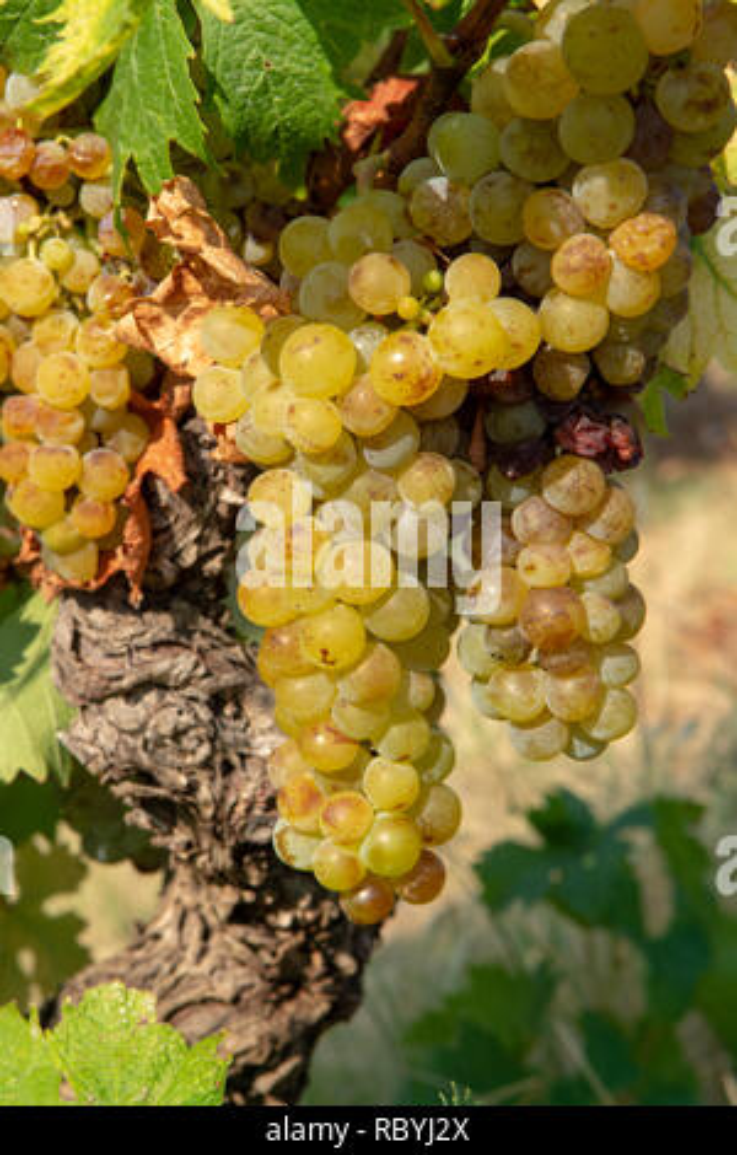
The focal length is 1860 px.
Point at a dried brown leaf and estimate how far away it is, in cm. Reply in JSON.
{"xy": [192, 281], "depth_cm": 41.7}
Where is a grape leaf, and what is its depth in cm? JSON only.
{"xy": [133, 1055], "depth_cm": 42.0}
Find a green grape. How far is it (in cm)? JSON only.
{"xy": [539, 82], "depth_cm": 36.9}
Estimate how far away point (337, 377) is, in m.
0.38
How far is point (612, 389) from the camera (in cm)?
40.4
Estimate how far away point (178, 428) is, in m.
0.49
